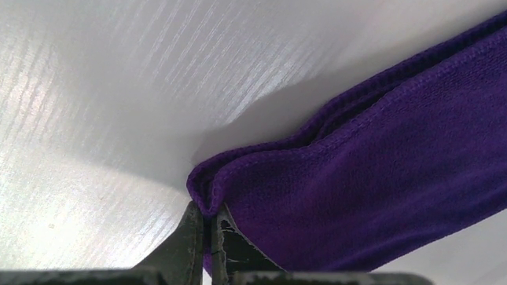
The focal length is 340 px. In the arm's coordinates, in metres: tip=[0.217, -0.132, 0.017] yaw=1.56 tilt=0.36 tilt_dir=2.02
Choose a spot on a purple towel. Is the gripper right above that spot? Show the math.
Purple towel: at (388, 181)
Spot straight below the gripper: (202, 192)
Offset right in the picture ≈ 0.100 m
Offset up in the picture ≈ -0.013 m (measured in the arm's xy plane; from this camera angle, the point appears above the landing spot)
Picture right, in the arm's axes = (cos(yaw), sin(yaw)) = (cos(1.56), sin(1.56)) = (0.011, 1.000)
Picture up, in the arm's axes = (-sin(yaw), cos(yaw)) = (-1.000, 0.011)
Move = offset right · picture right + offset up · picture up = 0.100 · (0.011, 1.000) + (-0.013) · (-1.000, 0.011) = (0.014, 0.100) m
Target = tip + move = (0.217, -0.132) + (0.014, 0.100) = (0.231, -0.032) m
Distance to move = √(0.014² + 0.100²) = 0.101 m
Lined up (within 0.02 m)? 0.101 ≥ 0.02, so no
